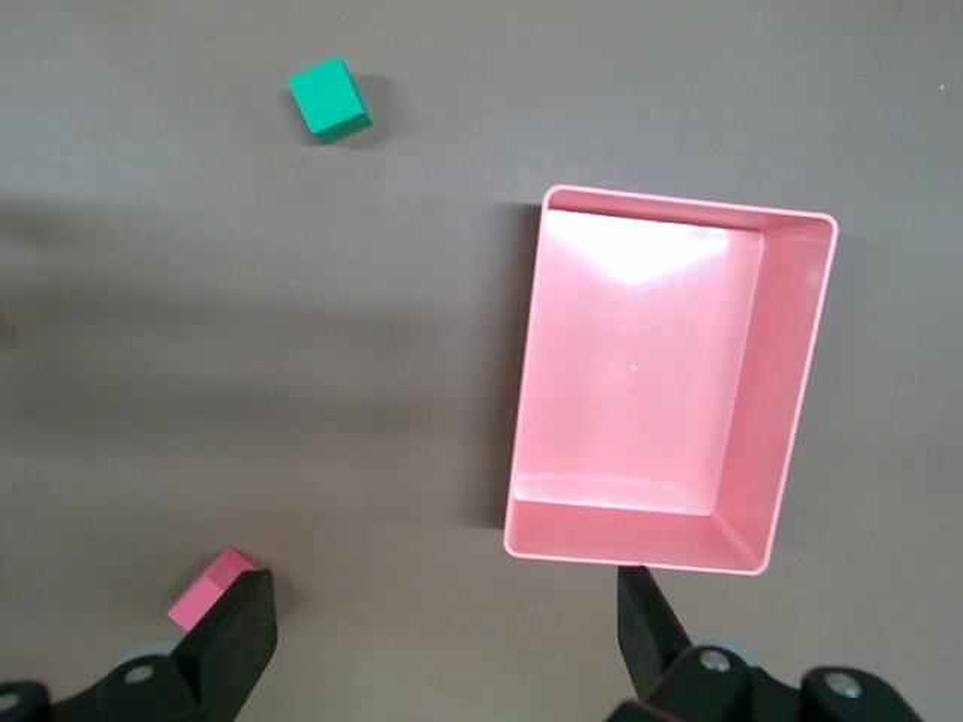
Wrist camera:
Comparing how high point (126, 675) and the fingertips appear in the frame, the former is lower.
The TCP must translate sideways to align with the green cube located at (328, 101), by 12 centimeters left.
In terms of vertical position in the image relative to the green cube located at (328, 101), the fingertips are further down.
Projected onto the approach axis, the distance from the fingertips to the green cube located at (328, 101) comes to 35 centimeters.
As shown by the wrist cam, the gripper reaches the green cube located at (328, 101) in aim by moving up.
